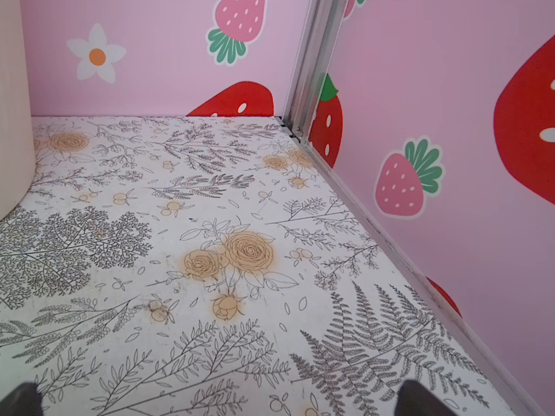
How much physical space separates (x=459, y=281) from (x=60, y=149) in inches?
15.25

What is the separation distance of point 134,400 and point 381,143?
34.2 centimetres

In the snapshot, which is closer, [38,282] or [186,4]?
[38,282]

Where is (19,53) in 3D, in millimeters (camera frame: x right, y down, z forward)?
(-181, -102, 226)

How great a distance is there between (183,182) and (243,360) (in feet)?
0.579

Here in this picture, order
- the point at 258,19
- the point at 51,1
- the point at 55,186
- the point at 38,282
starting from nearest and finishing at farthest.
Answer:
the point at 38,282
the point at 55,186
the point at 51,1
the point at 258,19

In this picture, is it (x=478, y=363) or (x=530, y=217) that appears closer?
(x=478, y=363)

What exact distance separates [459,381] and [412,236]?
160 mm

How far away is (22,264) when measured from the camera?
225 mm

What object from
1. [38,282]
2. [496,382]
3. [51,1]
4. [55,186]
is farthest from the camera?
[51,1]

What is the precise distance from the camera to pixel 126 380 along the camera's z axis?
19.1 centimetres

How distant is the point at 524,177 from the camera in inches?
11.55

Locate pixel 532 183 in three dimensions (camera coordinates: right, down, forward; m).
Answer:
(0.175, -0.017, 0.289)

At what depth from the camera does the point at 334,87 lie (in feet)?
1.608

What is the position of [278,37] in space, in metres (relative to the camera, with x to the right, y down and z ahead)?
(-0.002, -0.211, 0.480)

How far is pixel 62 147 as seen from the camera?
13.15 inches

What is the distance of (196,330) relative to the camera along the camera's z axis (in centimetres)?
22.6

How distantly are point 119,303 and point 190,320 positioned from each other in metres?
0.048

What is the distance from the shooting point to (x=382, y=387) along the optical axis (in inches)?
9.16

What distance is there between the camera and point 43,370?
18.1 centimetres

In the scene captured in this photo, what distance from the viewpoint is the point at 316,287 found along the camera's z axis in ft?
0.919

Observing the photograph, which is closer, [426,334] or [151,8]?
[426,334]

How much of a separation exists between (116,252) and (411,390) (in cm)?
21.9
